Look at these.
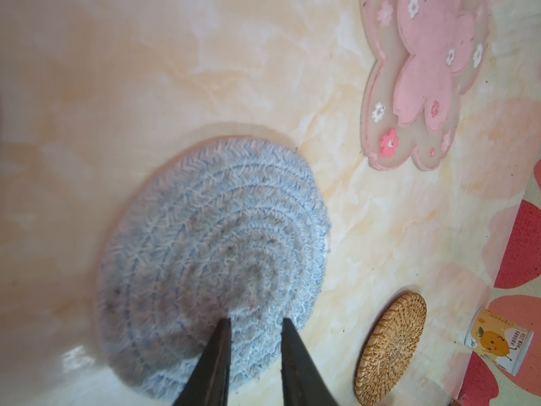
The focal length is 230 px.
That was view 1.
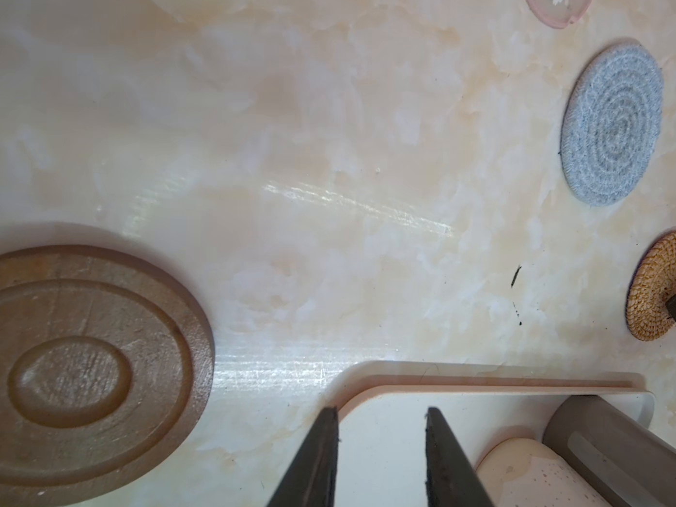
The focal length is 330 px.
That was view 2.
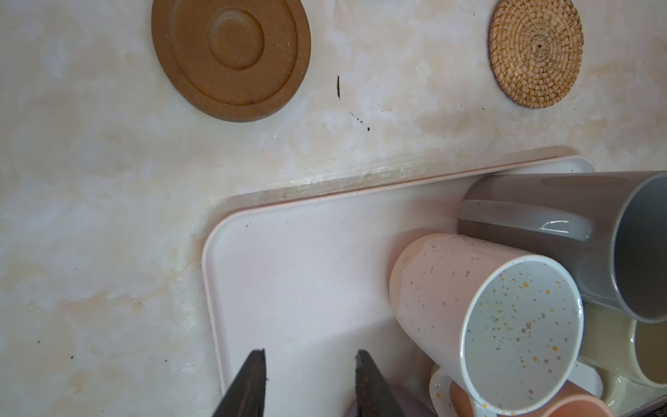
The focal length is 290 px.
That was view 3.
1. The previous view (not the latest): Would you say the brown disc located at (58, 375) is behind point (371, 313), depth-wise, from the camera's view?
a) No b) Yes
a) No
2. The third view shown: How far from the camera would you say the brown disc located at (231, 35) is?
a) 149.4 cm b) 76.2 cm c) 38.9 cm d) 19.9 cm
d) 19.9 cm
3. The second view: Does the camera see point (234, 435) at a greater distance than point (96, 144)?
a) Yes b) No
a) Yes
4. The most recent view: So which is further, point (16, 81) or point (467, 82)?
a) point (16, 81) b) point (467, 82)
b) point (467, 82)
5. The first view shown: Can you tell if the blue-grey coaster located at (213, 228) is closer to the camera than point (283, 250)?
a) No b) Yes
b) Yes
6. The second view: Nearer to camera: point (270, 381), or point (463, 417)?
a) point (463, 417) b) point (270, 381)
b) point (270, 381)
